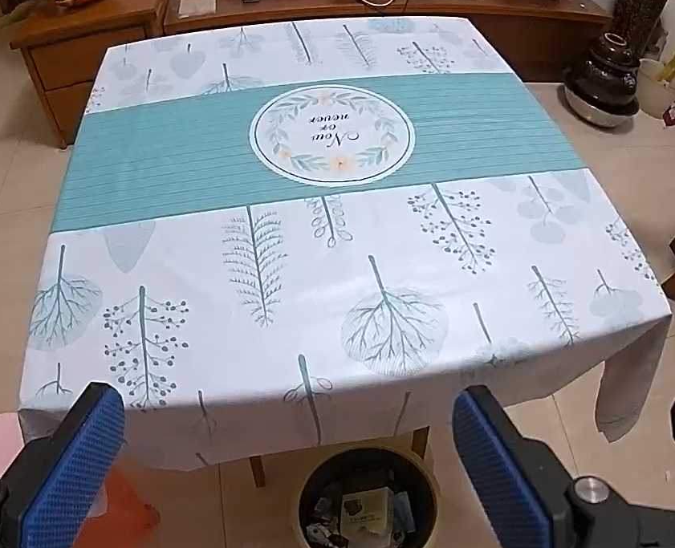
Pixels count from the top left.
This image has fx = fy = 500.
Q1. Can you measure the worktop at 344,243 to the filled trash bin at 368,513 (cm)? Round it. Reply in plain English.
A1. Close to 55 centimeters.

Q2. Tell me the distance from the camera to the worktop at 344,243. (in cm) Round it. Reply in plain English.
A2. 50 centimeters.

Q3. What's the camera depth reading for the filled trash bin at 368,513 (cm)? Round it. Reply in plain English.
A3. 81 centimeters or so.

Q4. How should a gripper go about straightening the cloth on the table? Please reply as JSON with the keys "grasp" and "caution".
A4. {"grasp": "pinch a hanging edge or corner of the cloth", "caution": "pull gently so the whole cloth does not slide off the table"}

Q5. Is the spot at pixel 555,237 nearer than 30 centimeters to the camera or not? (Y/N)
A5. N

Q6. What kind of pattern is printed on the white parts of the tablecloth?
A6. Blue-green trees and plants

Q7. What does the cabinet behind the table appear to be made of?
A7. Brown wood

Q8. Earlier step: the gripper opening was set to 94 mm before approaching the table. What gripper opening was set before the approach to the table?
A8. The gripper opening was set to 94 mm.

